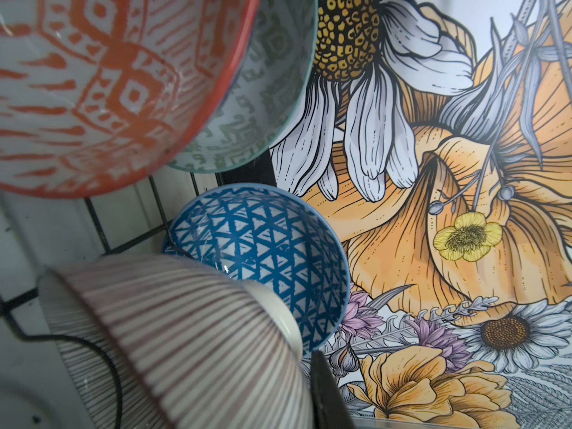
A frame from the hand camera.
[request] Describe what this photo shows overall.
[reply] Several patterned bowls are propped up on what looks like a wire rack with a white surface beneath. Next to them is a surface printed with large illustrated flowers in orange, white, yellow and purple.
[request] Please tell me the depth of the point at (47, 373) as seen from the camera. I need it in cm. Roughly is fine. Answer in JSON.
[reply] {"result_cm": 9}
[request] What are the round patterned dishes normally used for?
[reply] Holding or serving food
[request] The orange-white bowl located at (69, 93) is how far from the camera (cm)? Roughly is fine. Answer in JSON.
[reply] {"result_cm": 10}
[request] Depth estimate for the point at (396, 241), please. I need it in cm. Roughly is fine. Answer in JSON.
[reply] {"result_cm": 28}
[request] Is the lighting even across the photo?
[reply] No, the right side is brighter while the lower left is dimmer and more shadowed.
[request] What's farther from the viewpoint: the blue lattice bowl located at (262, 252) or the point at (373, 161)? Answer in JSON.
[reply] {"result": "point at (373, 161)"}
